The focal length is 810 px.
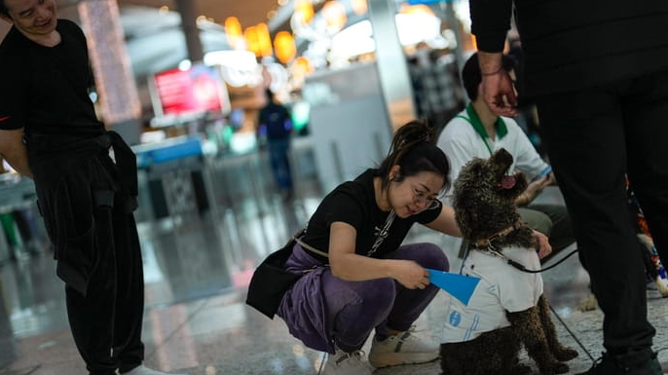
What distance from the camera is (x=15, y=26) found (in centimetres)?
282

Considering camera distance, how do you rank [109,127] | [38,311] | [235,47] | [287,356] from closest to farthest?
[287,356] → [38,311] → [109,127] → [235,47]

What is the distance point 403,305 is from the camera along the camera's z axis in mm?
2857

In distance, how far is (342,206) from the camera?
256 centimetres

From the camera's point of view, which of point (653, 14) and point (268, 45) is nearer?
point (653, 14)

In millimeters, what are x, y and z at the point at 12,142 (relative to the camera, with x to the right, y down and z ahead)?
(-1118, -156, 2826)

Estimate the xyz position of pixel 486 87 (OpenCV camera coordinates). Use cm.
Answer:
(42, -28, 221)

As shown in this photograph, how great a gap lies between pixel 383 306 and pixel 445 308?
1192 millimetres

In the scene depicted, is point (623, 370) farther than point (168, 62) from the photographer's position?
No

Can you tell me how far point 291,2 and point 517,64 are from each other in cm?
2295

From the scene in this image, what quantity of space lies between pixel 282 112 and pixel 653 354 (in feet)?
35.6

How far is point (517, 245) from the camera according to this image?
2.35m

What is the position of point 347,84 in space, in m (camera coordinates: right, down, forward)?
(0.23, -1.78, 13.95)

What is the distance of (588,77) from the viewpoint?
6.62ft

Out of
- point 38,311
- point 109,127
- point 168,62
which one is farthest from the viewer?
point 168,62

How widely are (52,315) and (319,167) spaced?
8533 millimetres

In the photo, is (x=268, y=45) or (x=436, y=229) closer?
(x=436, y=229)

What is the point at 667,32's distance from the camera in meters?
2.07

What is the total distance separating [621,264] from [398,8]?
19.3 meters

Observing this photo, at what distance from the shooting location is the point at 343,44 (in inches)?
779

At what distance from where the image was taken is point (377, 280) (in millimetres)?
2632

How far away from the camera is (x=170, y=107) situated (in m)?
19.2

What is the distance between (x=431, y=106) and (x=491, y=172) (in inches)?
328
